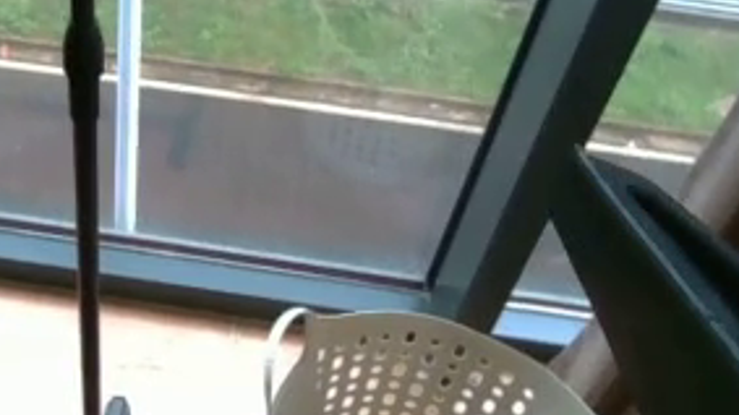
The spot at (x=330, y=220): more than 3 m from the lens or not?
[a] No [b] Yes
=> [a]
